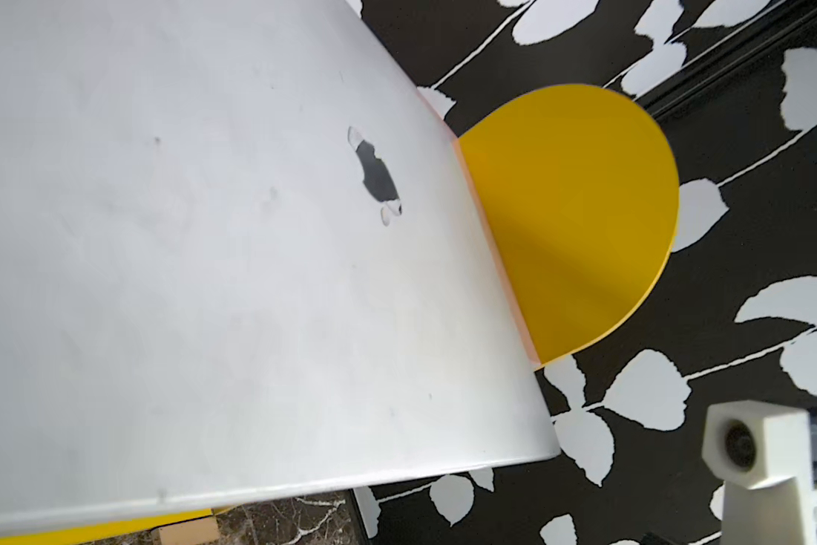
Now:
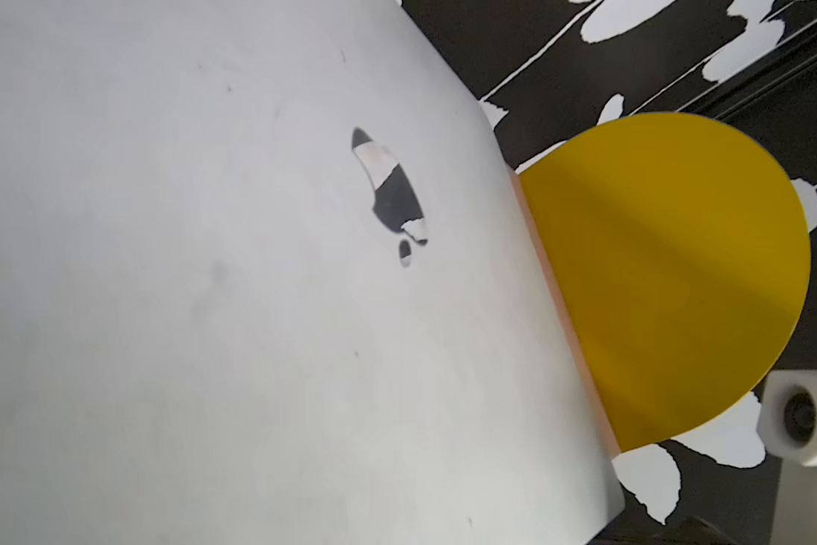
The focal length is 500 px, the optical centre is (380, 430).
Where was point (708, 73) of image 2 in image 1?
[626, 86]
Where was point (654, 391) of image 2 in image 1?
[566, 311]
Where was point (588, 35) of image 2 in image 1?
[519, 37]
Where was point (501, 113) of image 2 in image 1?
[449, 102]
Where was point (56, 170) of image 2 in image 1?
out of view
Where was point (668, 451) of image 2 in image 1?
[601, 416]
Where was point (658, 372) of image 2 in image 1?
[569, 295]
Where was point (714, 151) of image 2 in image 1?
[608, 114]
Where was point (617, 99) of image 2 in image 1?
hidden
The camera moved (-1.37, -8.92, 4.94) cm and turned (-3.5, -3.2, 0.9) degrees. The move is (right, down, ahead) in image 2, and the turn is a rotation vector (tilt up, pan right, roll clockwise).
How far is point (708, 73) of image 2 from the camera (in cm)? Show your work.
In image 1: (626, 86)
Lens distortion: small, but non-square pixels can throw off triangulation
Depth ≈ 52.9 cm
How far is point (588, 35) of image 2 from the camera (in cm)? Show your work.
In image 1: (519, 37)
Lens distortion: small, but non-square pixels can throw off triangulation
Depth ≈ 40.9 cm
